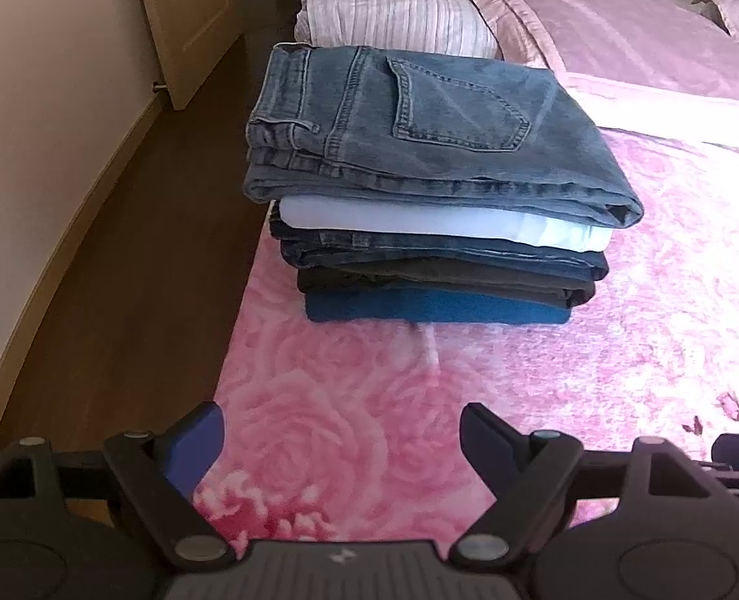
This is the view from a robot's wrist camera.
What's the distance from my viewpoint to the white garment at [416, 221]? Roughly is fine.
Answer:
about 37 cm
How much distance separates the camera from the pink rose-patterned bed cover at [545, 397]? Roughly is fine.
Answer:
about 44 cm
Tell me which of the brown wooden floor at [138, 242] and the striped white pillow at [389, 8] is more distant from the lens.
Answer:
the brown wooden floor
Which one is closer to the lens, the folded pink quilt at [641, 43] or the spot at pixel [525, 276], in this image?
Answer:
the spot at pixel [525, 276]
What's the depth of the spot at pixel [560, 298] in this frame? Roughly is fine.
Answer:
about 45 cm
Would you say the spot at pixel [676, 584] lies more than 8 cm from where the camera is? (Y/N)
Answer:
N
